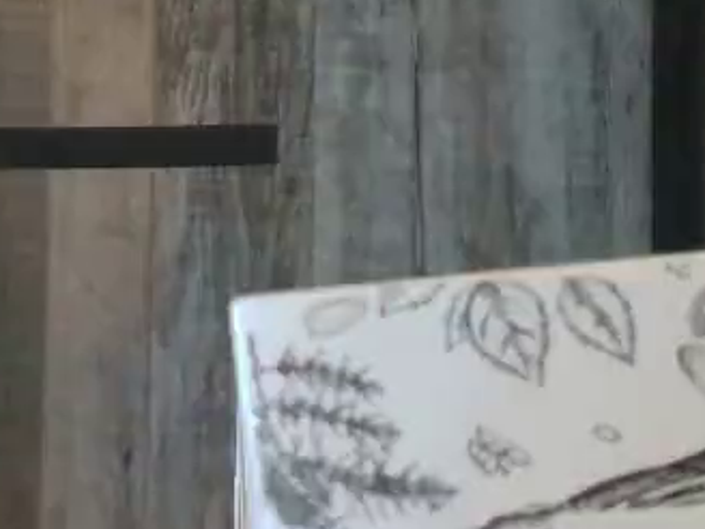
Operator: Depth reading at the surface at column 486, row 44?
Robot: about 0.593 m
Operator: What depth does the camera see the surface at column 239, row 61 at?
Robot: about 0.580 m
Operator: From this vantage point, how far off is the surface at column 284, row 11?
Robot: about 0.584 m
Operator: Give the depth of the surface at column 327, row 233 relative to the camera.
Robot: about 0.578 m
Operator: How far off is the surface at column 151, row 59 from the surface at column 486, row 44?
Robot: about 0.152 m
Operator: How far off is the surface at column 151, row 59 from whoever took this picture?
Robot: about 0.576 m
